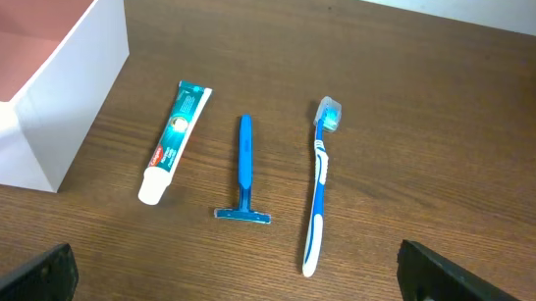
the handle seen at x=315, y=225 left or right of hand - right
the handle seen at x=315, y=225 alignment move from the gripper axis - 3 in to the right, 3 in down
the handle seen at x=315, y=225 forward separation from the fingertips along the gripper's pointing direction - 5 in
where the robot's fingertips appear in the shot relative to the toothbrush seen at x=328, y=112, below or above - below
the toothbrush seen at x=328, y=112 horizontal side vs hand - right
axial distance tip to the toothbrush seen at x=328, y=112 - 9 in
